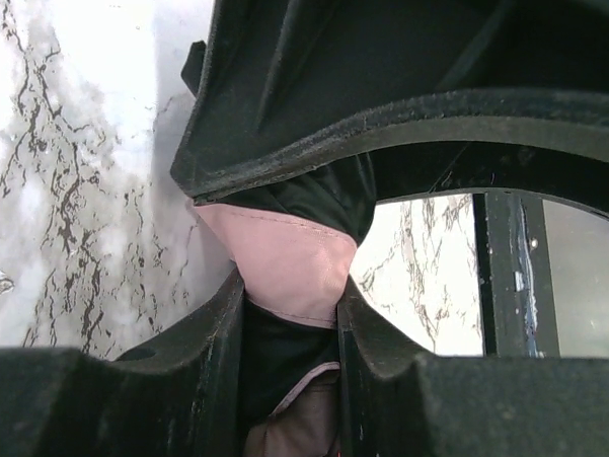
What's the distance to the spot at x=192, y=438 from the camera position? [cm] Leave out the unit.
6.3
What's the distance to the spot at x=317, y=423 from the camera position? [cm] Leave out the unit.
10.8
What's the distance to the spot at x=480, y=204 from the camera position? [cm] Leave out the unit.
30.6
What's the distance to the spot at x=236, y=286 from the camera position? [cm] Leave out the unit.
12.4
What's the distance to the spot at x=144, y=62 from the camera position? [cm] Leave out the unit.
14.0
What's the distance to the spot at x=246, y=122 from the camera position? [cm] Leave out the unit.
9.9
